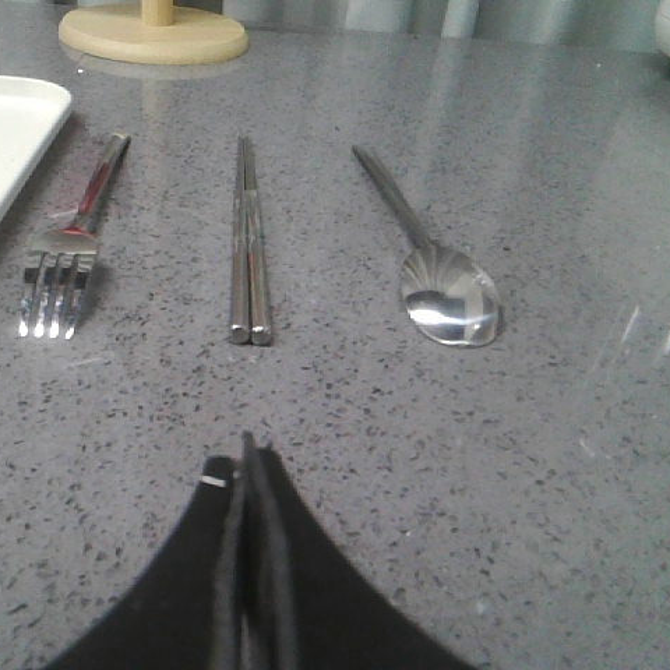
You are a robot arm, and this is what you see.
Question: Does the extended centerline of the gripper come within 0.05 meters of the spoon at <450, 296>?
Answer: no

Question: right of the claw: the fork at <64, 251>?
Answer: no

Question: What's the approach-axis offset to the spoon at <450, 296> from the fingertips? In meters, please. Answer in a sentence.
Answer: The forward offset of the spoon at <450, 296> from the gripper's fingertips along the approach axis is 0.151 meters.

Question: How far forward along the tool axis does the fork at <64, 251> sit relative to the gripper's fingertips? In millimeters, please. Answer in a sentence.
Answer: In the pointing direction, the distance still to close between the jaws and the fork at <64, 251> is 139 millimeters.

